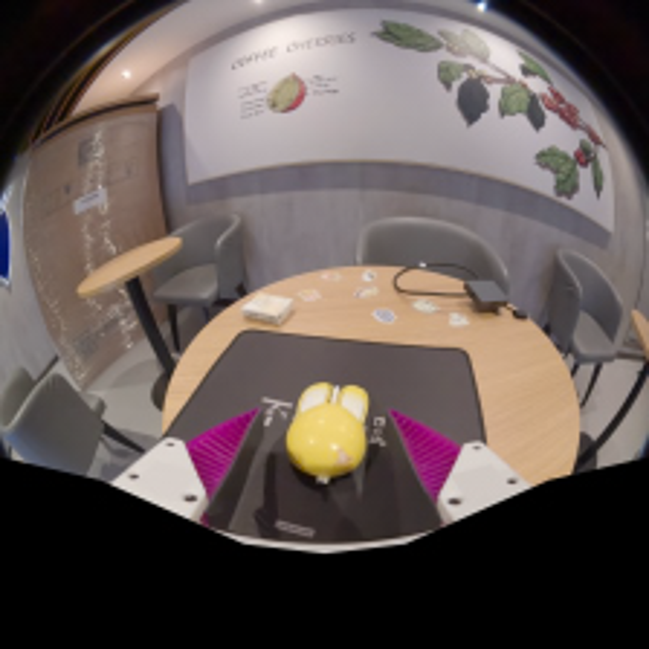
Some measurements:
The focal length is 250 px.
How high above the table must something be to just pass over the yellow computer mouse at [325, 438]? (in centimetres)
roughly 4.6 centimeters
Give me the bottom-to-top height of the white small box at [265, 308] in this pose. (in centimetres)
roughly 1.8 centimeters
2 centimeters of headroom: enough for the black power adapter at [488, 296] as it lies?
no
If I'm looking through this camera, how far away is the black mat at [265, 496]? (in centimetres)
roughly 15.7 centimeters
